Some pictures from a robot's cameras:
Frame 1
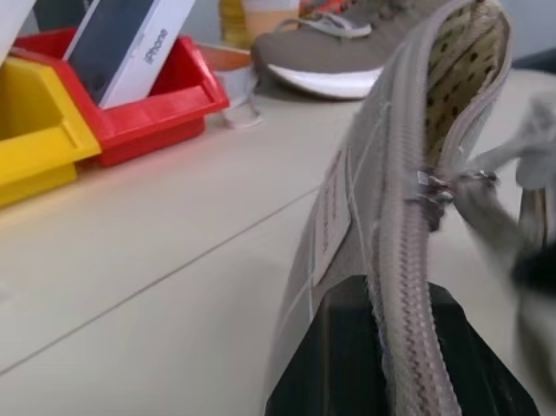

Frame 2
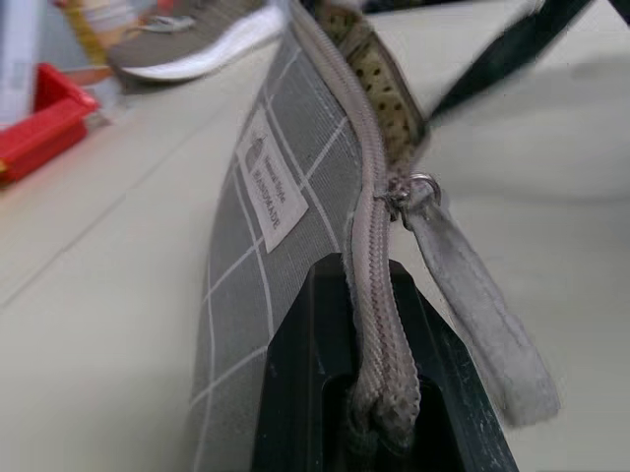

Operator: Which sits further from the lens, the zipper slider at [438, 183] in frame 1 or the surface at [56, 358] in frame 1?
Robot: Of the surface at [56, 358] in frame 1 and the zipper slider at [438, 183] in frame 1, the more distant from the viewpoint is the surface at [56, 358] in frame 1.
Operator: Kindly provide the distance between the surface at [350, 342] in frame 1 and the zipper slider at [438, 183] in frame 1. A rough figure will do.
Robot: A string stretched from the surface at [350, 342] in frame 1 to the zipper slider at [438, 183] in frame 1 would measure 32 mm.
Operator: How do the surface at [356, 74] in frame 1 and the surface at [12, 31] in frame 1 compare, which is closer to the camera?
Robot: Of the surface at [356, 74] in frame 1 and the surface at [12, 31] in frame 1, the camera is closer to the surface at [12, 31] in frame 1.
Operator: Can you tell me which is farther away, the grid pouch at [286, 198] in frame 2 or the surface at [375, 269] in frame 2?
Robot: As for the grid pouch at [286, 198] in frame 2 and the surface at [375, 269] in frame 2, the farther away is the grid pouch at [286, 198] in frame 2.
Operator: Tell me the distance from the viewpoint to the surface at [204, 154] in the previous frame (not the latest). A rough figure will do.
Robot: Seen from the camera, the surface at [204, 154] in the previous frame (not the latest) lies at a depth of 433 mm.
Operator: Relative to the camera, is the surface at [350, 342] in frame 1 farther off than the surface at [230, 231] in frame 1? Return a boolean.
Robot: false
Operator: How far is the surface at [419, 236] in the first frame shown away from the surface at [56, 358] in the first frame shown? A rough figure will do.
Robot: The surface at [419, 236] in the first frame shown and the surface at [56, 358] in the first frame shown are 209 mm apart.
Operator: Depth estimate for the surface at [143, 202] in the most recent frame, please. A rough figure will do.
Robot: The range from the camera to the surface at [143, 202] in the most recent frame is 288 mm.
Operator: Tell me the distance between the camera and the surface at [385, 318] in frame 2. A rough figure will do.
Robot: The z-distance from the camera to the surface at [385, 318] in frame 2 is 65 mm.
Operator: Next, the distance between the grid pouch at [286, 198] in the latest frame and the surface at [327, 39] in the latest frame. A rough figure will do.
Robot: The vector from the grid pouch at [286, 198] in the latest frame to the surface at [327, 39] in the latest frame has a length of 48 mm.
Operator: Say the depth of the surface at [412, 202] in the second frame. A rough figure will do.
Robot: Seen from the camera, the surface at [412, 202] in the second frame lies at a depth of 86 mm.
